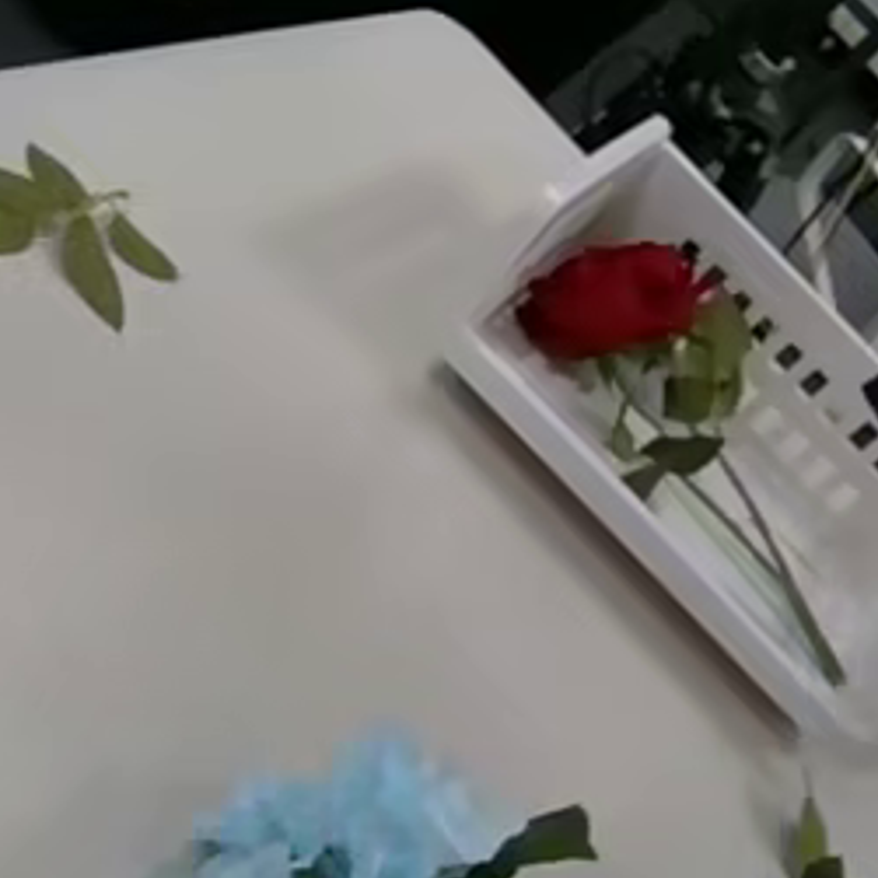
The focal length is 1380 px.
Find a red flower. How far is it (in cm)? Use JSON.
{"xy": [613, 299], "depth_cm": 84.7}
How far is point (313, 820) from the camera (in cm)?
45.0
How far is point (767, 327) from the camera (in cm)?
95.4
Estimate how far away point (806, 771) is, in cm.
78.1
